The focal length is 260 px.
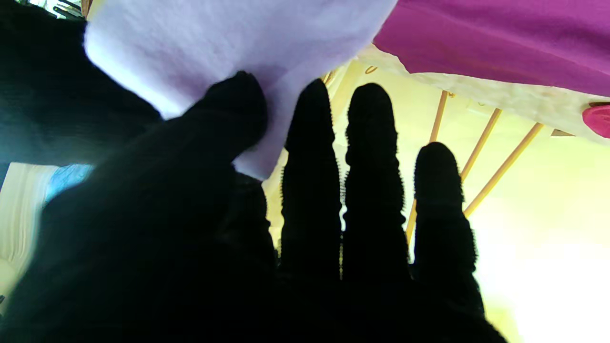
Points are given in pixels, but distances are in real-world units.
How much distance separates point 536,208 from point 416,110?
0.868 ft

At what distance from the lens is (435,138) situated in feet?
1.688

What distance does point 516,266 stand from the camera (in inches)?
17.07

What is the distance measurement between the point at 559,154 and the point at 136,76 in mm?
572

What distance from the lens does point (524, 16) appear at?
0.670ft

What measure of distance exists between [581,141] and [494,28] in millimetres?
329

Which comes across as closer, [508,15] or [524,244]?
[508,15]

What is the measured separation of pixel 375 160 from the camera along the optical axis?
0.104 m

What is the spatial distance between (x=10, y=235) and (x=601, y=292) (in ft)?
4.470

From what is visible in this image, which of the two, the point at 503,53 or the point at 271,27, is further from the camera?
the point at 503,53

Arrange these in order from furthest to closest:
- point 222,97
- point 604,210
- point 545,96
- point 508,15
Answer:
1. point 604,210
2. point 545,96
3. point 508,15
4. point 222,97

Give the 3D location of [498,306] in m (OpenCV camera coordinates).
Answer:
(0.326, 0.237, 0.439)

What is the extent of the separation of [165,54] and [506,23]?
0.862 feet

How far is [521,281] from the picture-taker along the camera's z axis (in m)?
0.428

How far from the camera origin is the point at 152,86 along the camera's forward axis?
0.107 meters

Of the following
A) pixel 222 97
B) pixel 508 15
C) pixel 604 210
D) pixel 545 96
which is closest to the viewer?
pixel 222 97

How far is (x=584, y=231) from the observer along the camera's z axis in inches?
15.56

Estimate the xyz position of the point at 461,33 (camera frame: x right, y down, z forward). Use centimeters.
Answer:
(14.8, -13.0, 25.0)

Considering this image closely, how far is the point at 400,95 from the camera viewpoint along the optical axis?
549 millimetres

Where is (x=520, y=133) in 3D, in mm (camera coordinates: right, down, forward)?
(368, -60, 445)

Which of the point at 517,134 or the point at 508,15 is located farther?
the point at 517,134

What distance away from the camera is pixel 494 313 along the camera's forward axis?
44.2 centimetres

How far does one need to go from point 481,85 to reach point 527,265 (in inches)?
12.01
